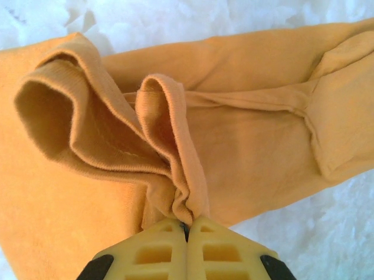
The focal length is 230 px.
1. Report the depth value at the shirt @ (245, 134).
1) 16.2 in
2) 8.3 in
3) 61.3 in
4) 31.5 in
2
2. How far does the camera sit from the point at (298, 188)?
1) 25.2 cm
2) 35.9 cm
1
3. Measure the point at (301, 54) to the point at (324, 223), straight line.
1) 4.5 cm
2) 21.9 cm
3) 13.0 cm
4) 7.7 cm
2
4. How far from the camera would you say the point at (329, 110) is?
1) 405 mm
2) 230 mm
2
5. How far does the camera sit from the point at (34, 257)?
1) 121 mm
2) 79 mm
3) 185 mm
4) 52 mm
1
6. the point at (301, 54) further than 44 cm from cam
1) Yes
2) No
2
